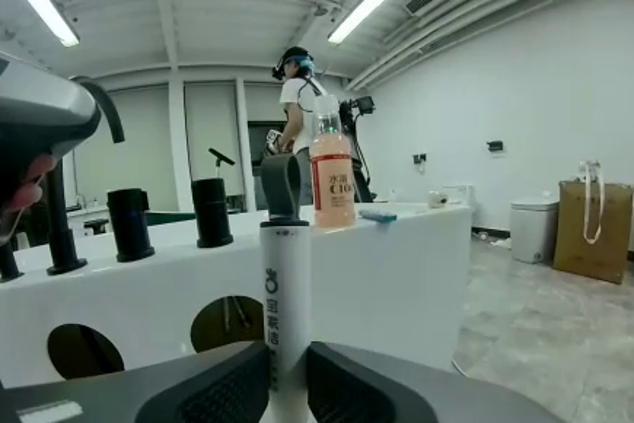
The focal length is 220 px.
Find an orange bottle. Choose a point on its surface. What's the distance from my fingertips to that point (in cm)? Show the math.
Where the fingertips would meet: pixel (277, 333), depth ≈ 10.7 cm
Orange bottle: pixel (330, 185), depth ≈ 28.2 cm
Forward = object depth - fingertip depth = 28.2 - 10.7 = 17.5 cm
Right of the fingertips ≈ 5.9 cm
Down from the fingertips ≈ -11.2 cm
Total distance = √(forward² + right² + down²) = √(17.5² + 5.9² + (-11.2)²) = 21.6 cm
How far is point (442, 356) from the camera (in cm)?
46.1
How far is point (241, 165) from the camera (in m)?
3.089
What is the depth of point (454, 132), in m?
2.155
